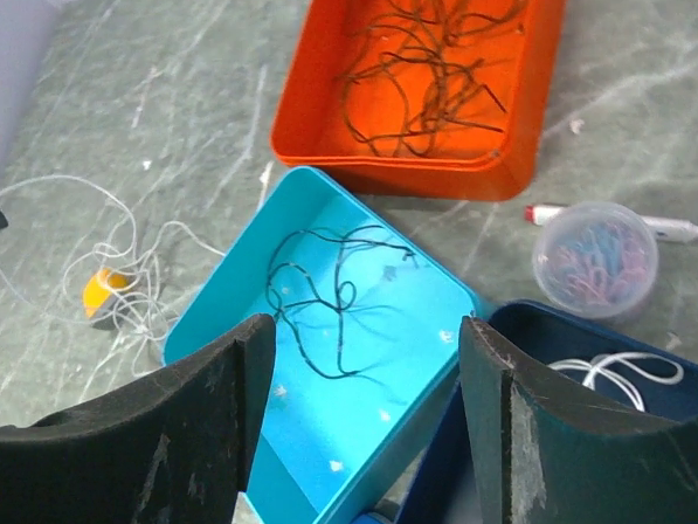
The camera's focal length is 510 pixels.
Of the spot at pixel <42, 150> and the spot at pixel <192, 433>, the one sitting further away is the spot at pixel <42, 150>.
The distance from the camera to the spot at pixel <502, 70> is 356 mm.
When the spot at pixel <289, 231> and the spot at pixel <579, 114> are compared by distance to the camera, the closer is the spot at pixel <579, 114>.
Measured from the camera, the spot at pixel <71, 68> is 722 mm away.
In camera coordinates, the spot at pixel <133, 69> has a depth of 634 mm.
